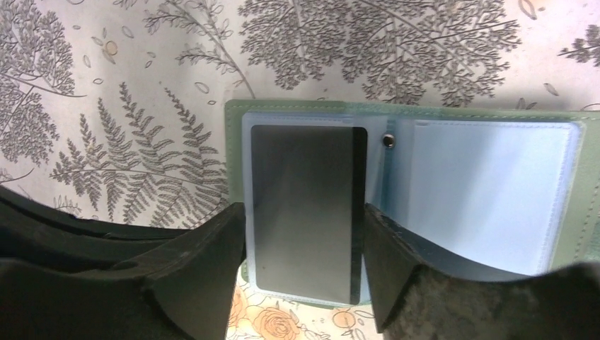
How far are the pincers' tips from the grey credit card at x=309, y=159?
1.0 in
